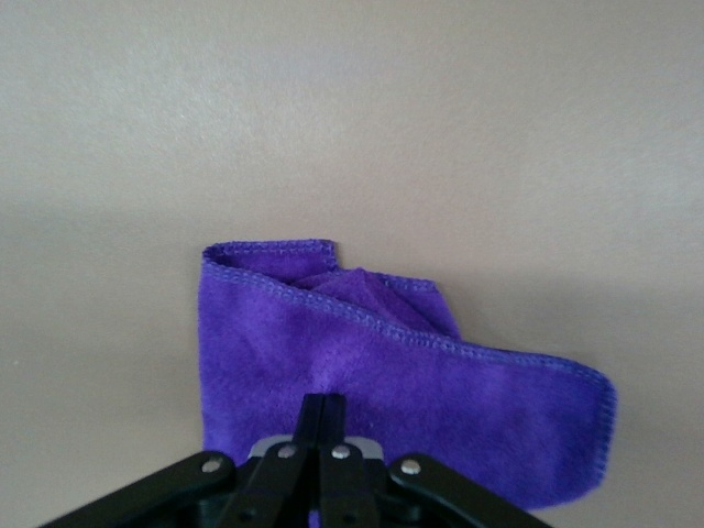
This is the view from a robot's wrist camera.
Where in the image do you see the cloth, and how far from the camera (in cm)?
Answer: (396,374), 17 cm
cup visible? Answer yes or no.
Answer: No.
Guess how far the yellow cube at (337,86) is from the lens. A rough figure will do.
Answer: I can't tell, because I don't see any yellow cube.
